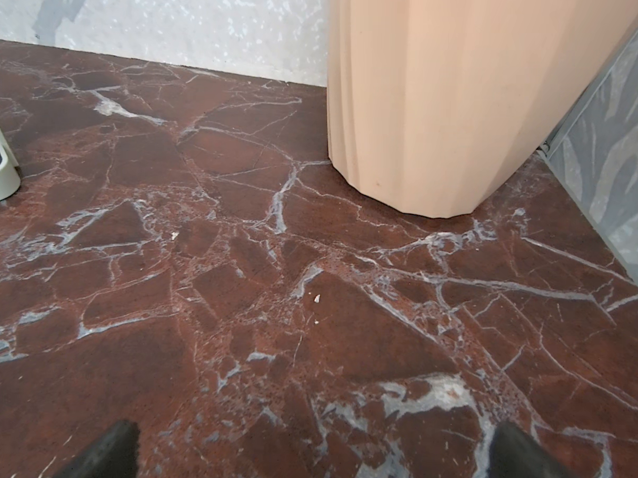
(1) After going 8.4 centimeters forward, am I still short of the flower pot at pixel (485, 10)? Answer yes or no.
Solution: yes
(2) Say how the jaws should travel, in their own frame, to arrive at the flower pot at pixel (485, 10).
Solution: You'd move 82 millimeters right, 101 millimeters up and 133 millimeters forward.
